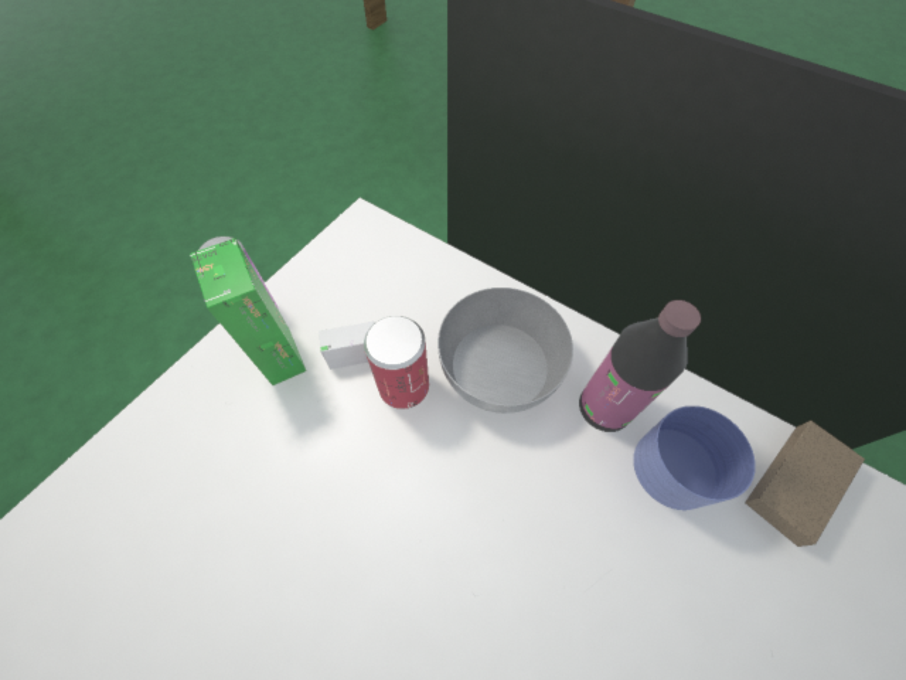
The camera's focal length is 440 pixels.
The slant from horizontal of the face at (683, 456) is 0°.
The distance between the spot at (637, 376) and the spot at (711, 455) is 197 millimeters.
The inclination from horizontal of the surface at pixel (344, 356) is 90°.
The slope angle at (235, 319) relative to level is 90°.
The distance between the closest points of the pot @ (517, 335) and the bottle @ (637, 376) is 28 millimeters.
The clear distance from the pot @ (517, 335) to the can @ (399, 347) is 15 millimeters.
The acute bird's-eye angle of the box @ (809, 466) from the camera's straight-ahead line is 45°.
